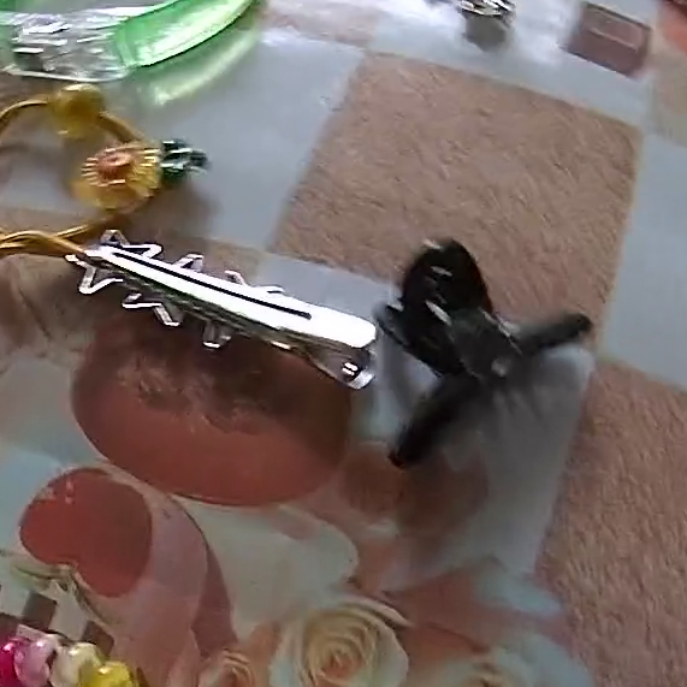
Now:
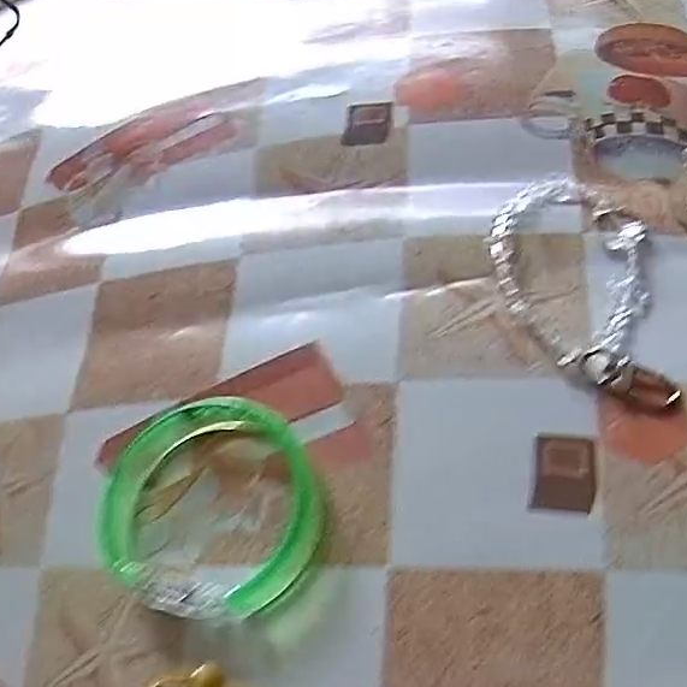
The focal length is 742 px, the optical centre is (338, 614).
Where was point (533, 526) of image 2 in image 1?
[563, 64]
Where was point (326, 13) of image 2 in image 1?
out of view
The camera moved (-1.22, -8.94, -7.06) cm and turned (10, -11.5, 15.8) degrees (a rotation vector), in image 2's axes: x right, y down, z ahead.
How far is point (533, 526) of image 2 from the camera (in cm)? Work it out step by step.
Match in image 1: (563, 64)
Lens distortion: too large to triangulate
Depth ≈ 21.0 cm
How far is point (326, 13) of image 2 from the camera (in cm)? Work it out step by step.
Match in image 1: out of view, so can't triangulate
Depth ≈ 27.0 cm
